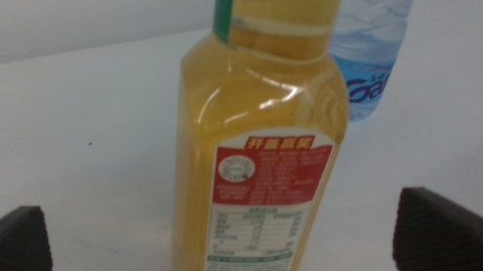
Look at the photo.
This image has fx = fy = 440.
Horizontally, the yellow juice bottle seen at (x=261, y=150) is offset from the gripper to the right.
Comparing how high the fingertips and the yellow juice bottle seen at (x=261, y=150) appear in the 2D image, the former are lower.
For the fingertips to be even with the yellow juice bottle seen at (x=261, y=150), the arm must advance 1.5 inches.
